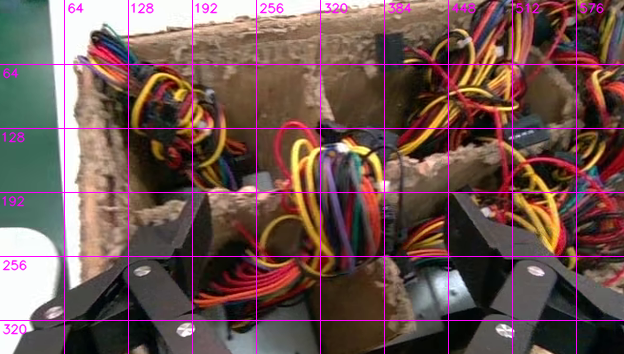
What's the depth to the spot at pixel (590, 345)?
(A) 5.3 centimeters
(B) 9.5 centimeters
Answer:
(B) 9.5 centimeters
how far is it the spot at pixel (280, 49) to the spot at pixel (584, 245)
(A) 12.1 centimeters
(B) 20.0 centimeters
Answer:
(B) 20.0 centimeters
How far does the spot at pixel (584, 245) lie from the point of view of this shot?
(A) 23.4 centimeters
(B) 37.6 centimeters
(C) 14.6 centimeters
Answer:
(A) 23.4 centimeters
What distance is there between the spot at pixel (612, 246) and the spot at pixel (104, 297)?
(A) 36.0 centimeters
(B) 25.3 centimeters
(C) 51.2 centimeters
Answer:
(B) 25.3 centimeters
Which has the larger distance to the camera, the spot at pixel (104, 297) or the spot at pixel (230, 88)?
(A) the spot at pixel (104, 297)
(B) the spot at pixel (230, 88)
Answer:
(B) the spot at pixel (230, 88)
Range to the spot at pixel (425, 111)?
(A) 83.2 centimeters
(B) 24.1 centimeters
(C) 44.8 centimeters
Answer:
(B) 24.1 centimeters
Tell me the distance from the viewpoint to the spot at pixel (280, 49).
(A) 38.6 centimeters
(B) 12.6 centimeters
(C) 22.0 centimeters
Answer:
(C) 22.0 centimeters
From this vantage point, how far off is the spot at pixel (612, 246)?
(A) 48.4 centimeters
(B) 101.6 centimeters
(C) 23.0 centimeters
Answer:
(C) 23.0 centimeters
